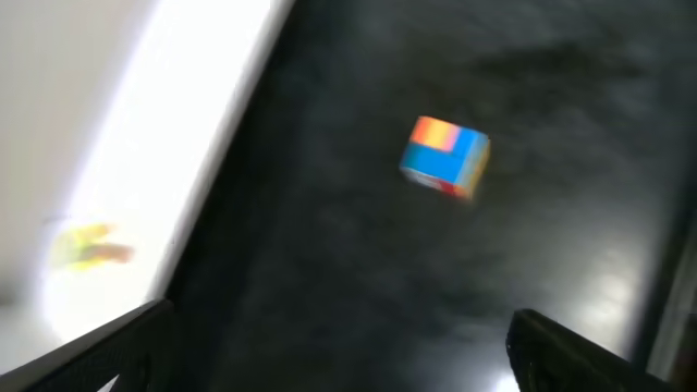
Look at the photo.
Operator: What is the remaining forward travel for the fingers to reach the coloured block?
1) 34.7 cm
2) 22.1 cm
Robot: 2)
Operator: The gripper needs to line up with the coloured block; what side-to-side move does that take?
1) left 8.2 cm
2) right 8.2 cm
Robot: 2)
